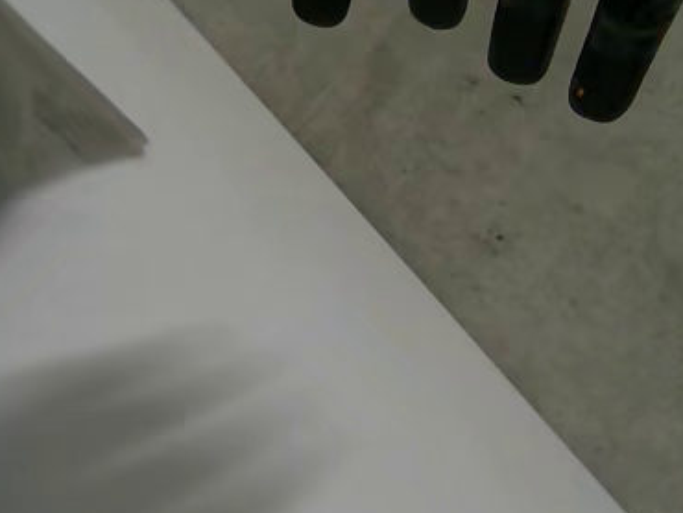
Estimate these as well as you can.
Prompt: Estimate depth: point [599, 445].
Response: 61.3 cm

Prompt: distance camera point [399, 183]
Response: 66.7 cm

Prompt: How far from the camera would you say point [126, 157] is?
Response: 40.2 cm

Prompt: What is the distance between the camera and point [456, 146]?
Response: 64.4 cm

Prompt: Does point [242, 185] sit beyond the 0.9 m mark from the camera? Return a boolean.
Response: false

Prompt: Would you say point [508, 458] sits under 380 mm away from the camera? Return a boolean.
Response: false

